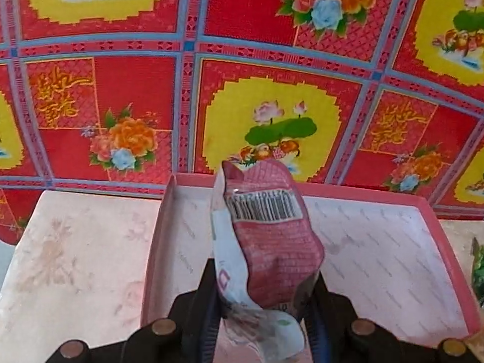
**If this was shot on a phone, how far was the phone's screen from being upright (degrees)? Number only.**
42

